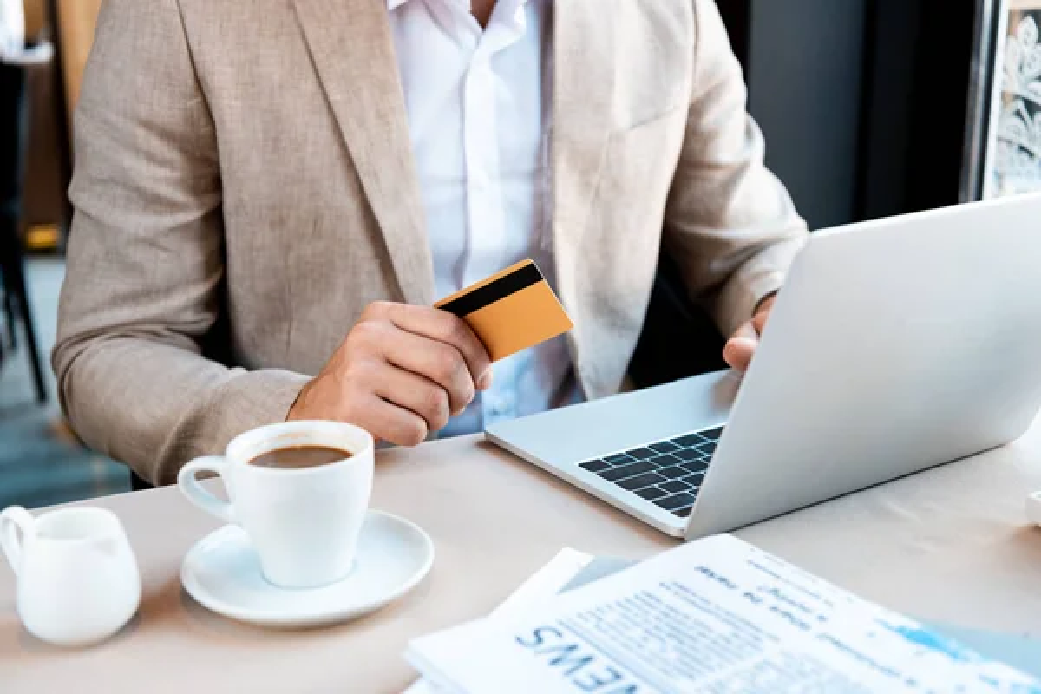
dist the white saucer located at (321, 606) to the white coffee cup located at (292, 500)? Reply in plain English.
About 0.2 feet apart.

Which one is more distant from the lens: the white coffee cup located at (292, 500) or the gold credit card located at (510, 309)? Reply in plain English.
The gold credit card lies farther out.

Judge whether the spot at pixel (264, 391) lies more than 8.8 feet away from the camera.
no

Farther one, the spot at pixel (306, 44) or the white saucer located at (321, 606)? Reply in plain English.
The spot at pixel (306, 44) lies farther out.

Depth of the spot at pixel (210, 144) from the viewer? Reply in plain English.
4.7 feet.

